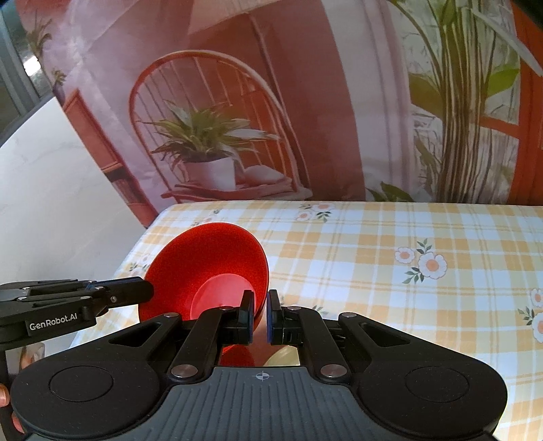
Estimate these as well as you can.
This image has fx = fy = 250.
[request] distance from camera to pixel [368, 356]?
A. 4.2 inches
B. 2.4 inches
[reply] B
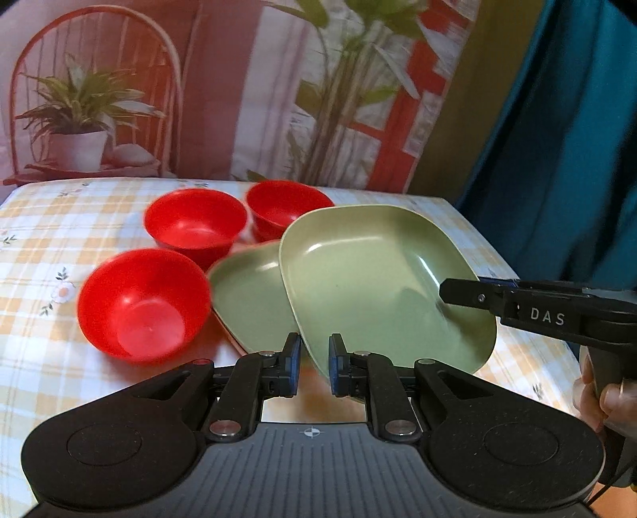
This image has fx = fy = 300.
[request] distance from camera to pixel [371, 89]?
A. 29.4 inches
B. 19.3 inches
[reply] B
